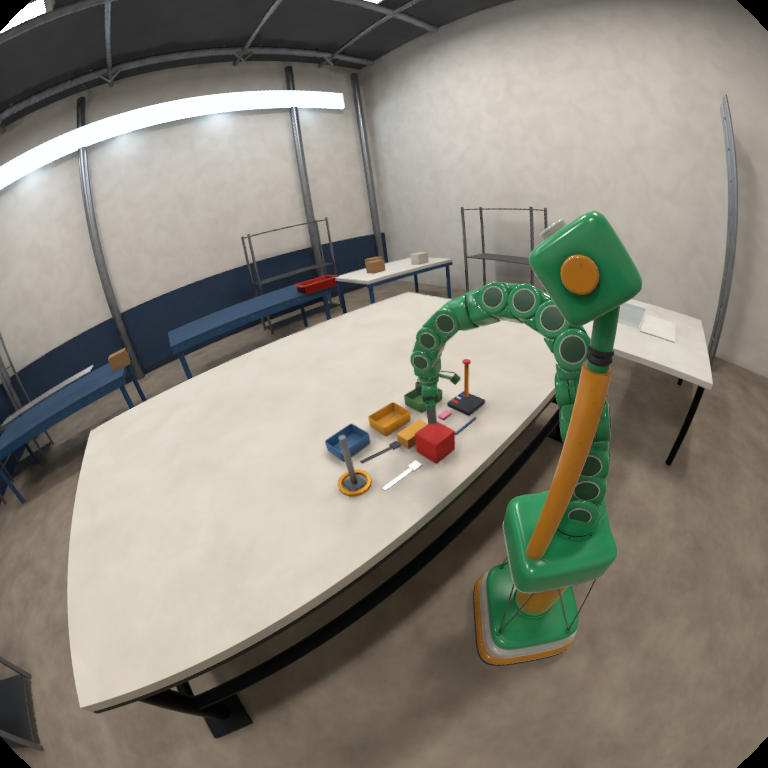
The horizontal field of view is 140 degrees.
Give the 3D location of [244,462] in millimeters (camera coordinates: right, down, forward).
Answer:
(-569, 320, 1170)

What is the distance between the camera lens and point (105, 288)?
362.1cm

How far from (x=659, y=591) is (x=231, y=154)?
7.737 metres

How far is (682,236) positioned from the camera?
255.2cm

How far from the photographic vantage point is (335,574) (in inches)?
28.82

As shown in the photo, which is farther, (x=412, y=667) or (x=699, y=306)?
(x=699, y=306)

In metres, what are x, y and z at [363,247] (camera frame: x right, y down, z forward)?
(-0.485, -3.228, 6.950)

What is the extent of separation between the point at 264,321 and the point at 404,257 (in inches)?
140.22

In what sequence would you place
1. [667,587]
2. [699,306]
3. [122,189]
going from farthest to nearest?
[122,189] → [699,306] → [667,587]

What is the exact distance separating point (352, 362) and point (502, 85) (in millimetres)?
5501

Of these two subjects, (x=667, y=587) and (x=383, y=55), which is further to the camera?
(x=383, y=55)

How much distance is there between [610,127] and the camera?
8.318 feet

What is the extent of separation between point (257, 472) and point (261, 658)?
1.049 m

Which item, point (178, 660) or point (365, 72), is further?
point (365, 72)

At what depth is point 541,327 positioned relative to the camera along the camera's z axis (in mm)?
624

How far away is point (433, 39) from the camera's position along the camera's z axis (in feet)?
11.105

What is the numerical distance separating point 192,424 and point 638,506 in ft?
9.049

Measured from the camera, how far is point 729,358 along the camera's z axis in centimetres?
253.1

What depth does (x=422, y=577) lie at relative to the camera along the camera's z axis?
145.2 cm

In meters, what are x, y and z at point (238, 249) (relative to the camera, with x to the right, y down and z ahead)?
(-2.775, -2.565, 5.180)

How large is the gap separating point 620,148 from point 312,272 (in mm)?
6201

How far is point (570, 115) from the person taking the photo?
2862 mm

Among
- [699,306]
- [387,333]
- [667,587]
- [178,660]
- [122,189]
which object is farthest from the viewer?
[122,189]
